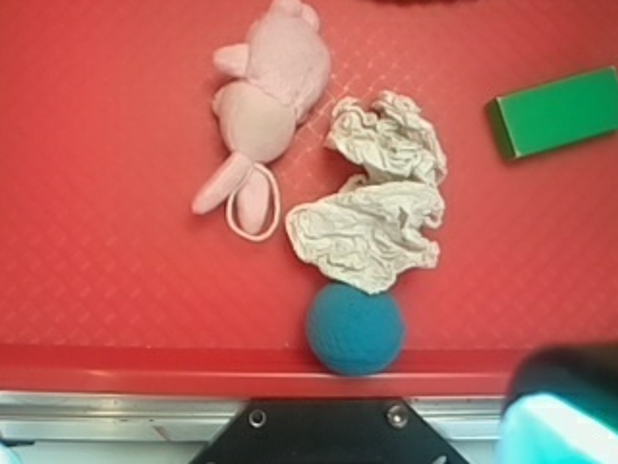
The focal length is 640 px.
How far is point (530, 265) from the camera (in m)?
0.308
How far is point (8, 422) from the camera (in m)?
0.296
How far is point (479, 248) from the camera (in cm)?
30.8
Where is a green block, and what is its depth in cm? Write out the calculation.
Pixel: (562, 113)
Edge pixels: (551, 84), (568, 143)
Apparent span = sqrt((568 - 551)^2 + (143 - 84)^2) = 61 px
Actual span: about 3.0 cm
Distance from the camera = focal length * actual span / apparent span = 640 * 3.0 / 61 = 31.5 cm
